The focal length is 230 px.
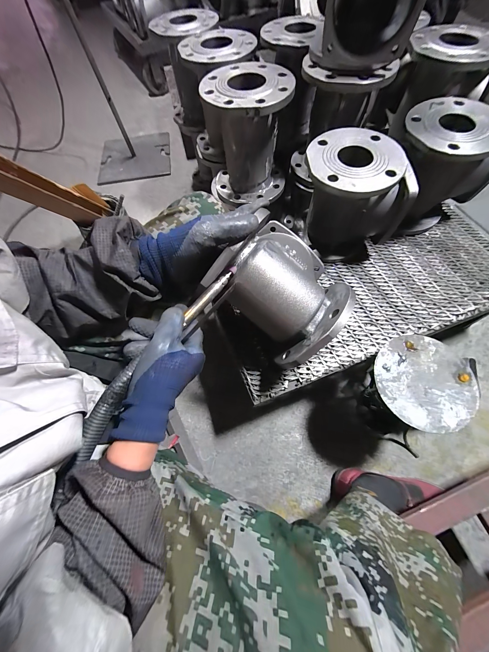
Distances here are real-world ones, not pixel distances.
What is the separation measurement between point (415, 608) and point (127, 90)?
2.40m

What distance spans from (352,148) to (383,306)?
1.061 feet

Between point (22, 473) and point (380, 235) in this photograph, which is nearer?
point (22, 473)

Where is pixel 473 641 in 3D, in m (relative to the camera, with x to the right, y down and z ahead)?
(0.341, 0.468, 0.344)

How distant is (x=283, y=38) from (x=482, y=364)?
98.5cm

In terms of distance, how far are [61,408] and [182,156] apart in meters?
1.33

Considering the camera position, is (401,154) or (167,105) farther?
(167,105)

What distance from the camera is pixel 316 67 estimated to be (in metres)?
0.47

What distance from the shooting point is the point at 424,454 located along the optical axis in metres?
0.56

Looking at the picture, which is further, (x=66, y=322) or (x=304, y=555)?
(x=66, y=322)

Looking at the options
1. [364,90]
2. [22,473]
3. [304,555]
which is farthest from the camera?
[364,90]

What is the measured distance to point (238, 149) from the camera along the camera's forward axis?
21.55 inches

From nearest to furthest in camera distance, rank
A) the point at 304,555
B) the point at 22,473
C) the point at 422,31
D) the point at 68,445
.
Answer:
the point at 22,473 → the point at 68,445 → the point at 304,555 → the point at 422,31

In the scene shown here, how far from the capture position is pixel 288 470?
22.55 inches

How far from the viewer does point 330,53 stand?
452 mm

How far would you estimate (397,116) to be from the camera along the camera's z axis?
64.9 cm

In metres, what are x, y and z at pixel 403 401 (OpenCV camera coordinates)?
(0.270, 0.128, 0.395)

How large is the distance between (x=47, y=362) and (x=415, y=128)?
0.70 meters

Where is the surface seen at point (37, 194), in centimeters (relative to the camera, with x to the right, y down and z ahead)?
(-53.3, -33.7, 59.5)

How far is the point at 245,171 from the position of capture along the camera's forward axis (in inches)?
23.61

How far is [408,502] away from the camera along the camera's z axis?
0.46 m

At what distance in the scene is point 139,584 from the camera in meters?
0.19

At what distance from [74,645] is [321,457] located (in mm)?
543
